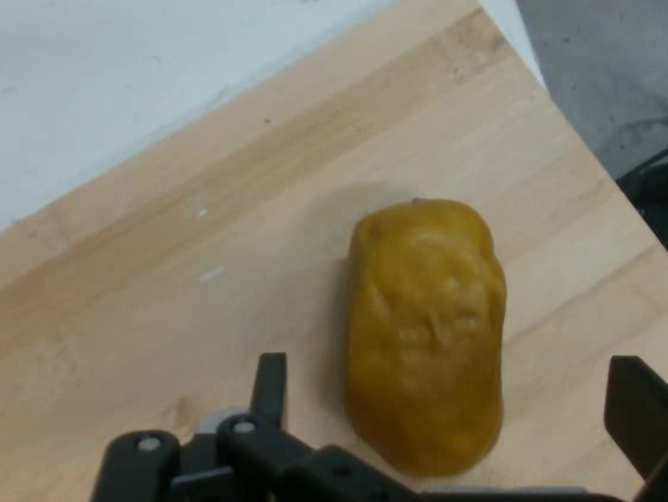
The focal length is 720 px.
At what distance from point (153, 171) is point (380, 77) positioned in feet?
0.337

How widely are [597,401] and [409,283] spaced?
3.87 inches

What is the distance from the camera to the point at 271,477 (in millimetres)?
117

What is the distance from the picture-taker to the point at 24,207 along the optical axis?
0.956ft

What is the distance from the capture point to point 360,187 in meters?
0.293

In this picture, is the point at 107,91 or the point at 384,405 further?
the point at 107,91

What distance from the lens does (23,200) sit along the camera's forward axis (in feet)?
0.959

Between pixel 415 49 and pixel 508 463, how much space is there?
0.172m

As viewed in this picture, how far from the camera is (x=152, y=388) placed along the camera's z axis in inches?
10.67

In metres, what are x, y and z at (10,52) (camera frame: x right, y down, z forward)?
(-0.138, -0.085, 0.307)

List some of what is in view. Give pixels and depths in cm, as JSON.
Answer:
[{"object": "yellow-brown potato", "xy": [424, 333], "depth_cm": 23.2}]

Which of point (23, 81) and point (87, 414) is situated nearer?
point (87, 414)

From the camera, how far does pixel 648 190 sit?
768 mm

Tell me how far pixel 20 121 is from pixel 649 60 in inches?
34.82

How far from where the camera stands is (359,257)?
0.823 ft

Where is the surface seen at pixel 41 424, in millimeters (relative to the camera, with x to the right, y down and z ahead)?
(-108, 64, 266)

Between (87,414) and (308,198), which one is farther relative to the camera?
(308,198)

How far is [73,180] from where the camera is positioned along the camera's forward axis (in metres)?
0.297
